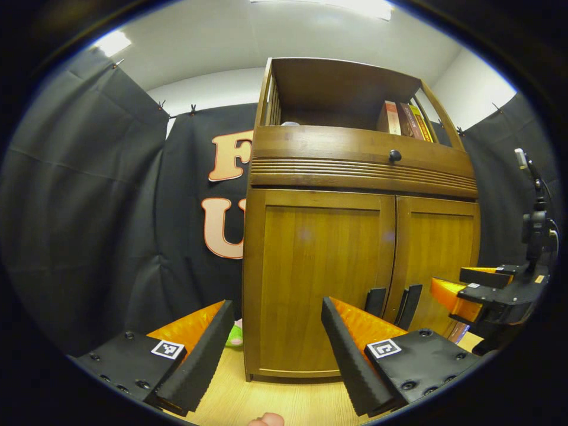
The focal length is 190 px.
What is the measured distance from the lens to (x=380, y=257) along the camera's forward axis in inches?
12.16

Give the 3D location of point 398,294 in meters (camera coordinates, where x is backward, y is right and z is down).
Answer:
(-0.296, 0.232, 0.184)

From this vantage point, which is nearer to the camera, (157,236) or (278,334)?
(278,334)

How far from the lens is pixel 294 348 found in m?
0.296

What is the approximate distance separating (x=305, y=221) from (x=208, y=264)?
710 mm

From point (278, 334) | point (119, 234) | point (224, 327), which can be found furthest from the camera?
point (119, 234)

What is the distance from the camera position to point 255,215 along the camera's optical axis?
12.89 inches

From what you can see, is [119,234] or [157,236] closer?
[119,234]

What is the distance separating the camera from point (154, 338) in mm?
64

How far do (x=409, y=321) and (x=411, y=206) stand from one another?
0.260 meters

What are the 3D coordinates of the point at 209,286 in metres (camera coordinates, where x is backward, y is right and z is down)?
(-0.837, -0.374, 0.419)

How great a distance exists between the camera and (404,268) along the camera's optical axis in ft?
0.995

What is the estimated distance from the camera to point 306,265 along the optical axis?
31.5 centimetres

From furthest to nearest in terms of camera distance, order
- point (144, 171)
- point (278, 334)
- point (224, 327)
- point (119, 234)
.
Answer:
point (144, 171)
point (119, 234)
point (278, 334)
point (224, 327)

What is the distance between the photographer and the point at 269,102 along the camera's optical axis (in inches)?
17.96

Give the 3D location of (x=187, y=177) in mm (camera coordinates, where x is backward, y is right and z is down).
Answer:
(-883, -500, -211)

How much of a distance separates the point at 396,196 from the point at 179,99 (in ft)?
4.810

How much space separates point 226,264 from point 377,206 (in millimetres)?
743

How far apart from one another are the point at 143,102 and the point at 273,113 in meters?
0.767

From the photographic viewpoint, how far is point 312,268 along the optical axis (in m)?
0.314

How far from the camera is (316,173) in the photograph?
1.105 ft

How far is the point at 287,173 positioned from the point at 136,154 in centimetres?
79.1

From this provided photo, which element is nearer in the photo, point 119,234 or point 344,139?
point 344,139
